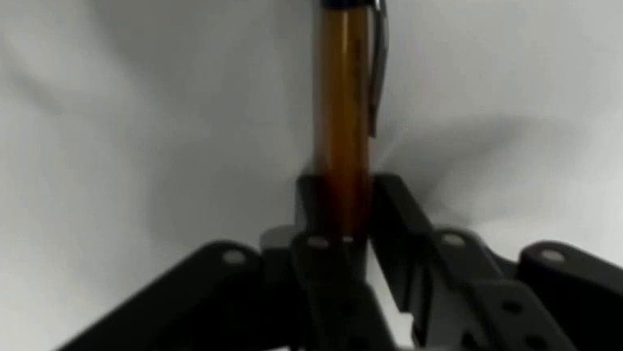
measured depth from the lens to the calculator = calculator not visible
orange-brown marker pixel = (344, 76)
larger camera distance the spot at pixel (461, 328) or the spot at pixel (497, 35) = the spot at pixel (497, 35)
